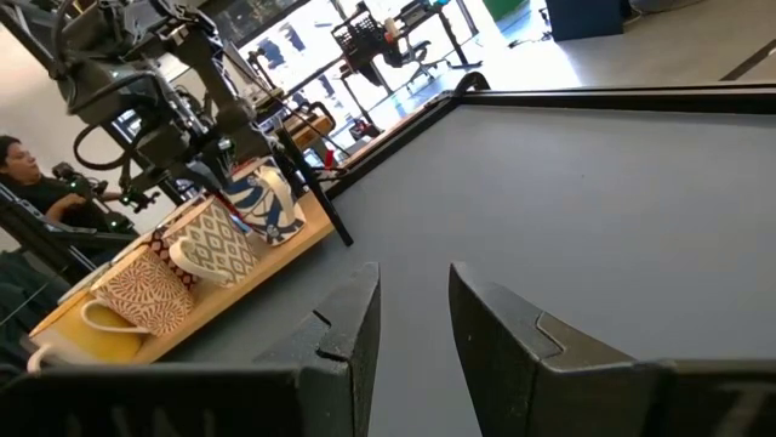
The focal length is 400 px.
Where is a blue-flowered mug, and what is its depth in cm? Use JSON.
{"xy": [260, 194], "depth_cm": 51.7}
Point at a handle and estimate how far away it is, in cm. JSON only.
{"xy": [136, 329], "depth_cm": 50.8}
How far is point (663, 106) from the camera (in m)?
0.371
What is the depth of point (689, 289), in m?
0.229
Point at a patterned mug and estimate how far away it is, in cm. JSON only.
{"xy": [138, 289], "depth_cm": 50.7}
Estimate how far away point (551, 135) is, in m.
0.432
